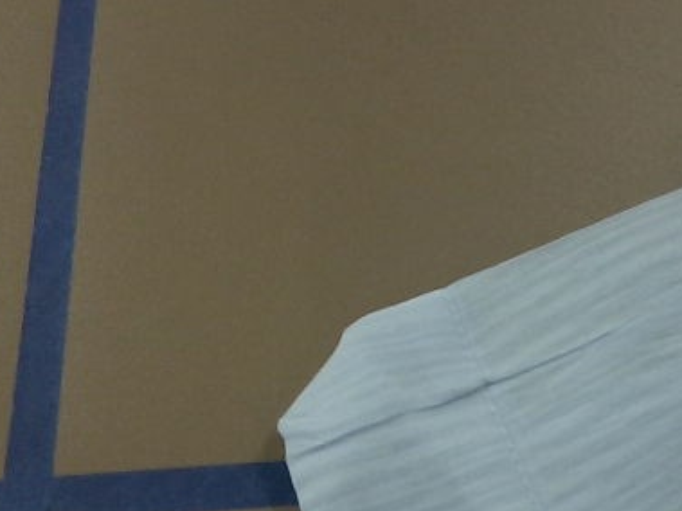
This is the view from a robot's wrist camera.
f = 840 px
range the surface at [492, 168] to the surface at [623, 263]: 4.2 centimeters.
the surface at [515, 101] camera depth: 22.7 centimeters.
depth of the surface at [623, 263]: 20.1 centimeters.
the surface at [470, 251] → the surface at [207, 126] length: 7.5 centimeters.
farther item, the surface at [220, 393] vs the surface at [492, 168]: The surface at [492, 168].
the surface at [567, 81] depth (from camera): 23.1 centimeters.
dist the surface at [567, 81] to the surface at [220, 393]: 12.7 centimeters.
